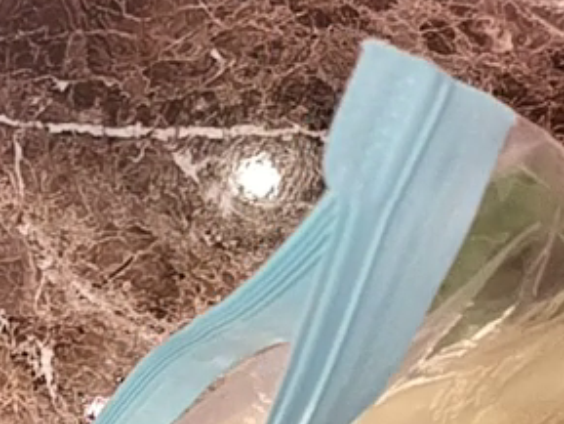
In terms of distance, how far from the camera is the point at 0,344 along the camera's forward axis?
32.7 centimetres

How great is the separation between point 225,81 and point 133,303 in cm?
11.4

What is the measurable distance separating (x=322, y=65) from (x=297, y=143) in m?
0.038

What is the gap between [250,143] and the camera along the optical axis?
30.4cm

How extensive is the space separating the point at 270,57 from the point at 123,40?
0.087m

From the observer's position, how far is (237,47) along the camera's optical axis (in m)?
0.317

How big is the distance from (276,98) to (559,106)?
127mm

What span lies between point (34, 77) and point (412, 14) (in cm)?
21.3

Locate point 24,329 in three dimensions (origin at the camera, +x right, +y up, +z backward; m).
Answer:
(-0.132, -0.062, -0.324)

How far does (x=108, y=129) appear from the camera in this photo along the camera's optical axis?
332 mm

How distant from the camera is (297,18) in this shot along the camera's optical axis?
0.309 meters

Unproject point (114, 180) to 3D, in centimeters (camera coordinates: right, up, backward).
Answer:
(-8.3, 1.5, -32.5)

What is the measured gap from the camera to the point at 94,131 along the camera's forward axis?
1.100ft

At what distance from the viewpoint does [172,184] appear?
1.028 ft

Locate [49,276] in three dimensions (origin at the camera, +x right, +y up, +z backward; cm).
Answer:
(-11.8, -3.4, -32.6)

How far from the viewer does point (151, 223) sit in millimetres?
312

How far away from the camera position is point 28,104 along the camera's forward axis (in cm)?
35.6

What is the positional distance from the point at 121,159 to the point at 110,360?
0.327ft
